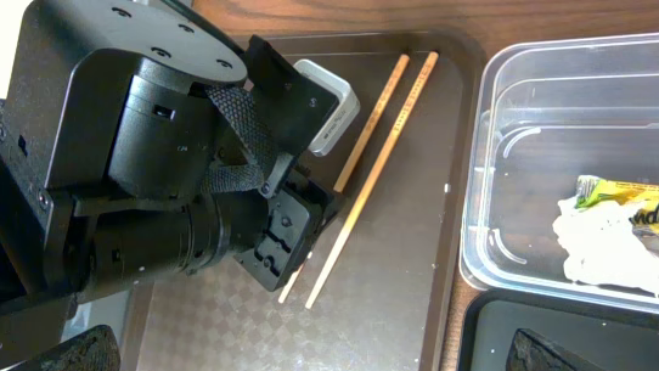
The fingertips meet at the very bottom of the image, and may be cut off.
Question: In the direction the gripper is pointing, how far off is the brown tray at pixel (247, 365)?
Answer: 19.2 cm

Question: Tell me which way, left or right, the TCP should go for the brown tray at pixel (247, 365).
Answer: left

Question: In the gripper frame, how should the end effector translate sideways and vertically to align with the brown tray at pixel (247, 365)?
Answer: 5.5 cm left and 19.5 cm down

